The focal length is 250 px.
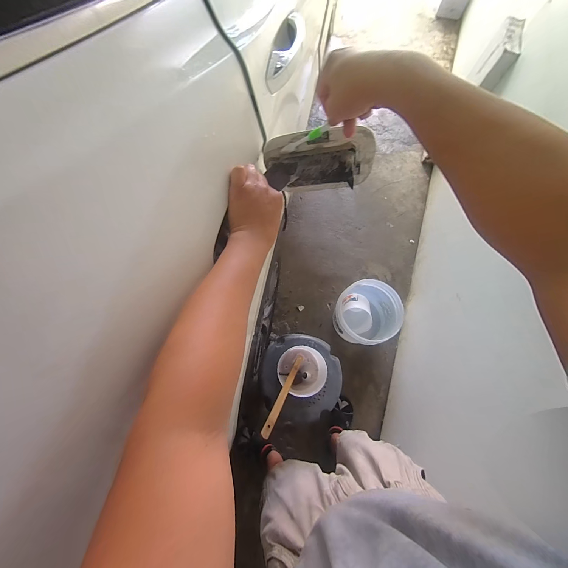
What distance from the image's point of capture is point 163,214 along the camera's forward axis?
0.303 meters

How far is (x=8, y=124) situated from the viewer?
7.44 inches

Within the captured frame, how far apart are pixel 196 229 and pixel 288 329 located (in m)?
1.172

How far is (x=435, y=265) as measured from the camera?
4.168 feet

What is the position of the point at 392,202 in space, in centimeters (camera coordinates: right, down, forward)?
(78.8, -59.6, 178.9)

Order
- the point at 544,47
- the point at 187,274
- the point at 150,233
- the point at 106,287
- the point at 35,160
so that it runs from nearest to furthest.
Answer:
the point at 35,160 < the point at 106,287 < the point at 150,233 < the point at 187,274 < the point at 544,47

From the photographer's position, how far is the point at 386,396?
131.4 cm

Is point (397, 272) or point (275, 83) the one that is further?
point (397, 272)

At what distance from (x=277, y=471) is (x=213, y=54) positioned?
103.3 centimetres

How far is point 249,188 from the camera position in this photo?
0.365 meters

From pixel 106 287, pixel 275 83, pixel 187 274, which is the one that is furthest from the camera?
pixel 275 83

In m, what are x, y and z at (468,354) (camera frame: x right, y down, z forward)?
(0.692, 0.266, 0.924)

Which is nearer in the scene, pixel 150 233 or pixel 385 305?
pixel 150 233

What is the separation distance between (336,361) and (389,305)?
0.514 meters

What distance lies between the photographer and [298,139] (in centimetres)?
42.0

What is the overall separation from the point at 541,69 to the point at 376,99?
1392mm

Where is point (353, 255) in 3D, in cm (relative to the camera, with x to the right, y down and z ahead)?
(44.8, -18.4, 158.9)

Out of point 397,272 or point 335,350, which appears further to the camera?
point 397,272

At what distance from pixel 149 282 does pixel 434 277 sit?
1338 mm

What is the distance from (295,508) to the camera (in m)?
0.567

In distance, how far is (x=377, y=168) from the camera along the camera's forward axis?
1.810 meters

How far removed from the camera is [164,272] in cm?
30.1

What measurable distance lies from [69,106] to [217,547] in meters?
0.371
